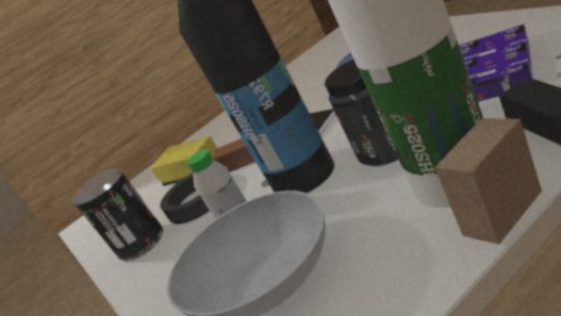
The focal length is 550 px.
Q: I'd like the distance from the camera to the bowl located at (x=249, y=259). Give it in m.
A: 0.604 m, roughly.
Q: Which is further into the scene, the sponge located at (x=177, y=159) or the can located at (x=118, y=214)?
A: That's the sponge.
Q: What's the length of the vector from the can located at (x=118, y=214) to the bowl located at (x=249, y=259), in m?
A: They're about 0.210 m apart.
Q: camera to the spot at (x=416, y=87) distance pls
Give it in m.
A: Somewhere near 0.469 m.
